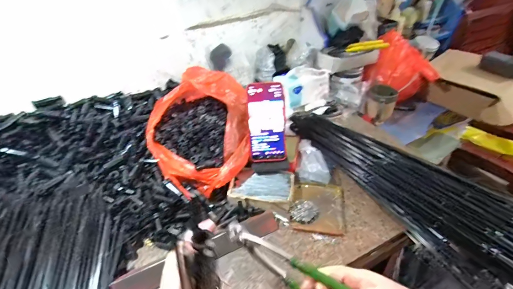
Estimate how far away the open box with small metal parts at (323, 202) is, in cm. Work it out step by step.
Edge pixels: (290, 224), (345, 224)
True size across the view ~ 11.2 cm
Apparent size = 345 - 290 = 55 px
Focal length ~ 270 px
Depth = focal length * true size / apparent size = 270 * 11.2 / 55 = 55.0 cm
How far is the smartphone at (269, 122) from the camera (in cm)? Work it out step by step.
Edge pixels: (264, 82), (268, 162)
True size across the view ~ 16.8 cm
Apparent size = sqrt((268 - 264)**2 + (162 - 82)**2) = 80 px
Depth = focal length * true size / apparent size = 270 * 16.8 / 80 = 56.7 cm
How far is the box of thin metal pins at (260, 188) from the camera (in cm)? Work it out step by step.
Edge pixels: (229, 185), (293, 191)
True size across the view ~ 13.5 cm
Apparent size = sqrt((293 - 229)**2 + (191 - 185)**2) = 64 px
Depth = focal length * true size / apparent size = 270 * 13.5 / 64 = 57.0 cm
